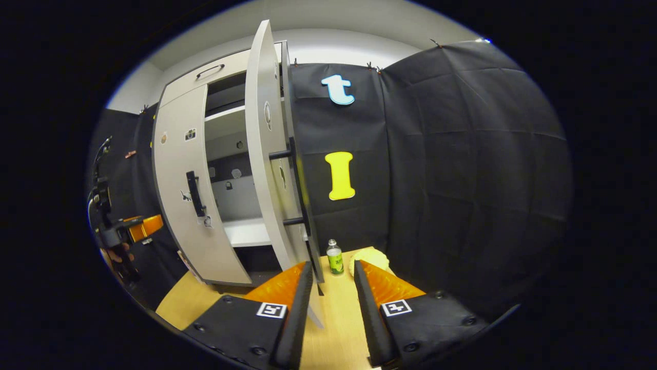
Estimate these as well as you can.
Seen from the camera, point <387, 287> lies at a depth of 8.0 centimetres.
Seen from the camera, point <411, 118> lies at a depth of 67.2 centimetres.
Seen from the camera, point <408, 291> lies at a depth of 7.2 centimetres.
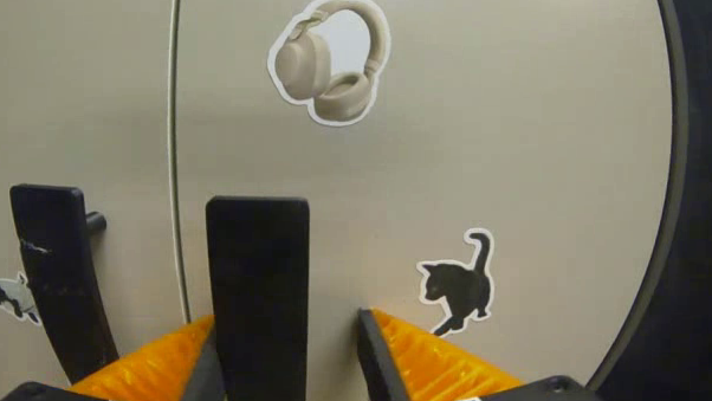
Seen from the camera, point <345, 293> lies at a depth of 15.3 centimetres.
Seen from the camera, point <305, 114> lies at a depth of 13.0 centimetres.
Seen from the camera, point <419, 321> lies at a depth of 16.3 centimetres.
